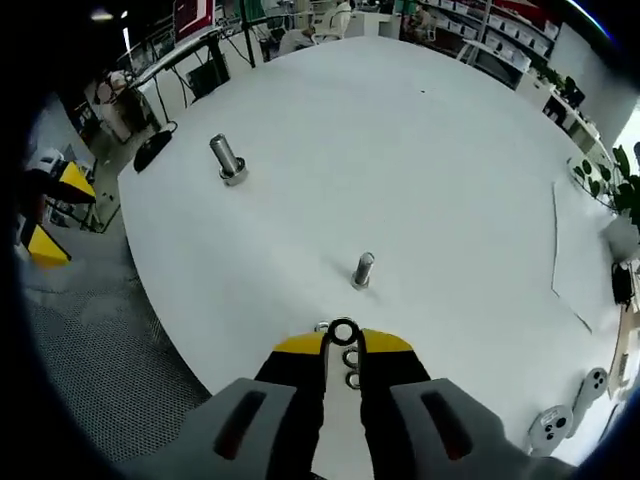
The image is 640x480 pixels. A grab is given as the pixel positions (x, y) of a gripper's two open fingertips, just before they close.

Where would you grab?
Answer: [[208, 156], [247, 157]]

